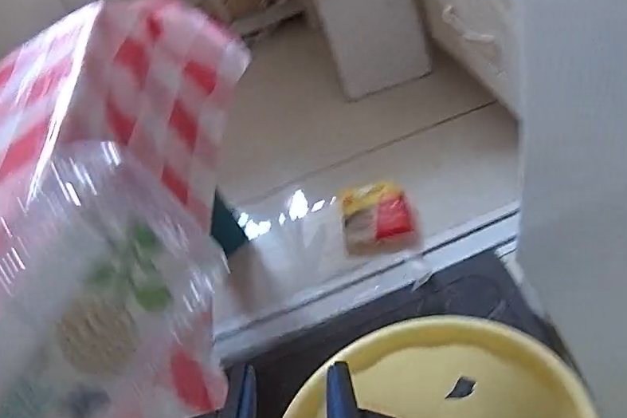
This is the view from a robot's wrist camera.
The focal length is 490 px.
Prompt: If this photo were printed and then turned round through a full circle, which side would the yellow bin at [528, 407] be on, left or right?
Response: right

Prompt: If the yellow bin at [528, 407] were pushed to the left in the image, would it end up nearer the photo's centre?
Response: yes

